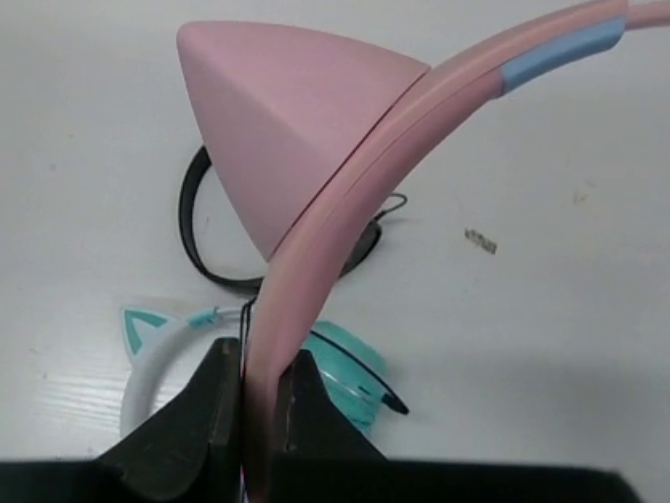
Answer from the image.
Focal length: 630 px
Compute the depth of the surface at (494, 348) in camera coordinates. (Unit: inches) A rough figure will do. Around 21in.
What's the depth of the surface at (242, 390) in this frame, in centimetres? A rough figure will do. It's roughly 11cm from the lens.
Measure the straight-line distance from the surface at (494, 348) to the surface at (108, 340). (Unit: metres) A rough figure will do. Somewhere around 0.32m.
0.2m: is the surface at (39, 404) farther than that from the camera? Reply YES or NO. YES
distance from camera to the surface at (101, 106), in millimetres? I'd say 580mm.
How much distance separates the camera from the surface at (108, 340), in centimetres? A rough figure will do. Roughly 51cm from the viewpoint.
